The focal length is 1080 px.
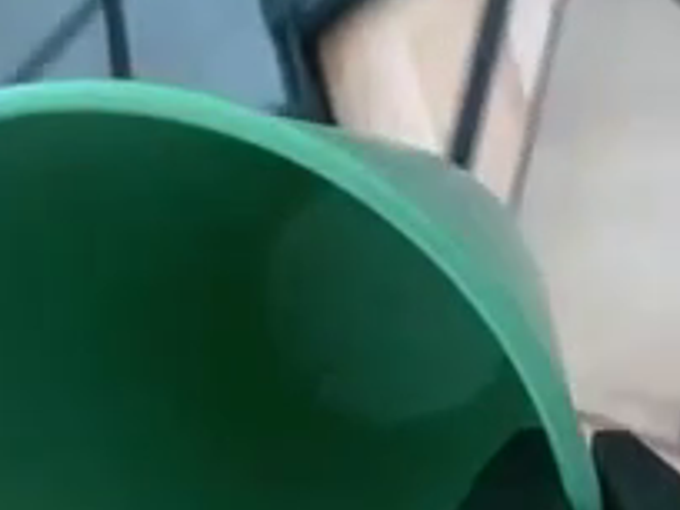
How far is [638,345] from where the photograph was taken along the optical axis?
0.306 m

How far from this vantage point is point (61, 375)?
14.4 cm

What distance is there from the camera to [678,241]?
30.7 centimetres

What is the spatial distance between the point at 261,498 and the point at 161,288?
0.035 metres

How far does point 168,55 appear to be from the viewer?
8.775 ft

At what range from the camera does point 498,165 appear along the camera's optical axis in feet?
1.289

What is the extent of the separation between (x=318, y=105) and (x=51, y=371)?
552 millimetres

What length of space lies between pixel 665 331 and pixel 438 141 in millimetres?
324

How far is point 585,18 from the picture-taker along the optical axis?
36.2 centimetres

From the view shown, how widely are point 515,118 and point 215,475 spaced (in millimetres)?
253

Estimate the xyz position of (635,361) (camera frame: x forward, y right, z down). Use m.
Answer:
(0.304, 0.086, 0.031)

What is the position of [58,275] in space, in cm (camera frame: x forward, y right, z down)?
(13.8, -3.4, 0.3)

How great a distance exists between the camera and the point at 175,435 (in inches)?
6.32

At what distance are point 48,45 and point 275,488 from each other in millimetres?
3159

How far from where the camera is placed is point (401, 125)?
0.638 metres

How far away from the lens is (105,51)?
290.6 centimetres

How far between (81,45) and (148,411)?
298.6 cm

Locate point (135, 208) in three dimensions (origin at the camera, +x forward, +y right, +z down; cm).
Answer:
(14.2, -2.5, -0.6)
